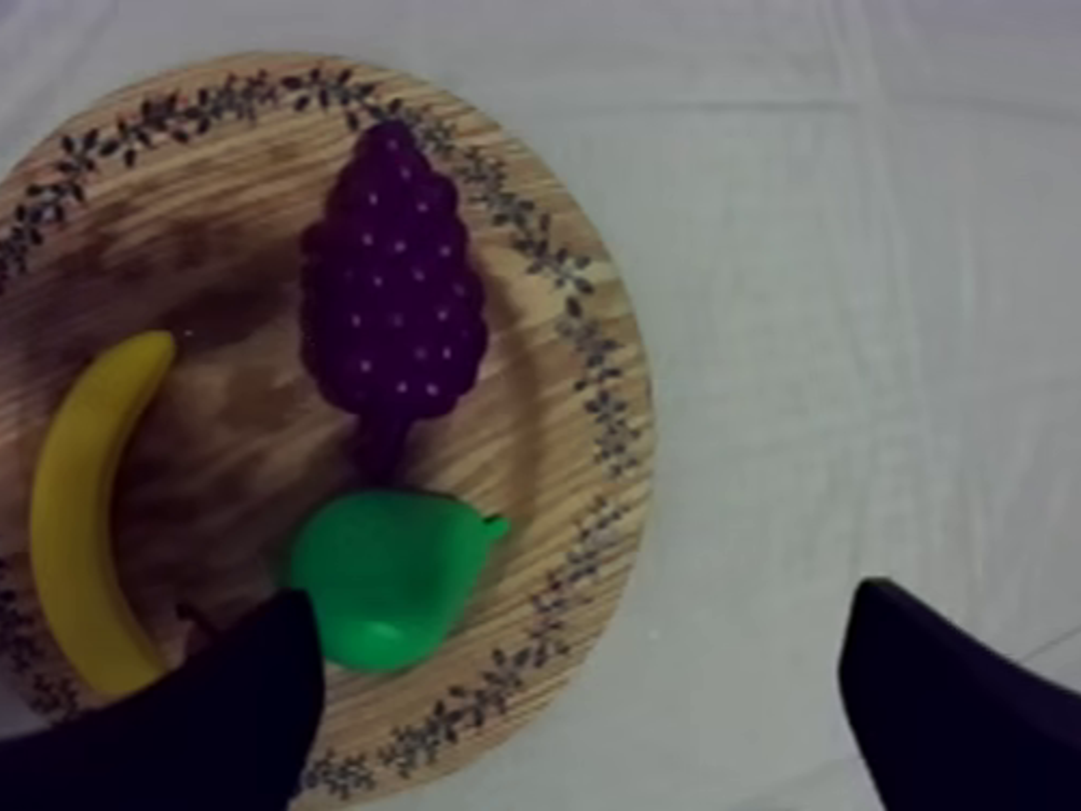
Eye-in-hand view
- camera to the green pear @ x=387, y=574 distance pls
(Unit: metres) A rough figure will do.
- I'd estimate 0.31m.
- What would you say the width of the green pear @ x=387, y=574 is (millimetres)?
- I'd estimate 72mm.
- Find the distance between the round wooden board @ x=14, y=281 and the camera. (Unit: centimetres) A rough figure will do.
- Estimated at 29cm.
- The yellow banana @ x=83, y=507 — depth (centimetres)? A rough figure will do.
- Around 28cm.
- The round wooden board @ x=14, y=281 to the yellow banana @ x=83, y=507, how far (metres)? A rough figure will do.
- My estimate is 0.10m.
